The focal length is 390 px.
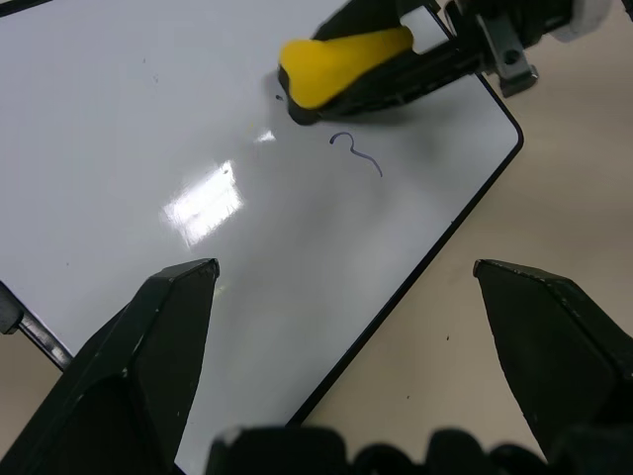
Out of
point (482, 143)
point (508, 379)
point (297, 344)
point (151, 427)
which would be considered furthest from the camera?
point (482, 143)

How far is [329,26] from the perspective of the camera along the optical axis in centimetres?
17.6

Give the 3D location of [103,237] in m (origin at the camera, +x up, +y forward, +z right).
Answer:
(0.000, 0.144, -0.079)

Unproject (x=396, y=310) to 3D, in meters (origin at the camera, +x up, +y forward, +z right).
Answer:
(-0.034, 0.186, 0.038)

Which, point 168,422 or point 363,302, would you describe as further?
point 363,302

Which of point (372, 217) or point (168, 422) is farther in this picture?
point (372, 217)

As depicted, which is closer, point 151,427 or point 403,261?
point 151,427

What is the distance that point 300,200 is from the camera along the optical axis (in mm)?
184

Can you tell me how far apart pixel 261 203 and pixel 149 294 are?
10.9cm

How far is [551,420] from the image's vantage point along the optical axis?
0.235ft

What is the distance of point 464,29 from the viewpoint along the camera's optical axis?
6.04 inches

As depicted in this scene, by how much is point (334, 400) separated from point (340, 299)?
0.143 ft

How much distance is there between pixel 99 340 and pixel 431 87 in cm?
15.6

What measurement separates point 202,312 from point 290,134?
12.2 cm

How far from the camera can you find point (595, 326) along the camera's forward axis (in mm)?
66

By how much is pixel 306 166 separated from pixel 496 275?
11.5 centimetres

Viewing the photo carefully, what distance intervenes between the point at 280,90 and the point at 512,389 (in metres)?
0.166

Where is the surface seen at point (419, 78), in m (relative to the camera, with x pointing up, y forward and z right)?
(0.067, 0.162, 0.043)

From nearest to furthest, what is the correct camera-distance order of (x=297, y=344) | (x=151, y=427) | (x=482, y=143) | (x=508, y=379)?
(x=151, y=427) < (x=508, y=379) < (x=297, y=344) < (x=482, y=143)

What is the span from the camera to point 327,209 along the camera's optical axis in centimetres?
18.9

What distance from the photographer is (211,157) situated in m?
0.173

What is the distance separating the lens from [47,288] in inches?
5.18

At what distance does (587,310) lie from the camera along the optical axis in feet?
0.226
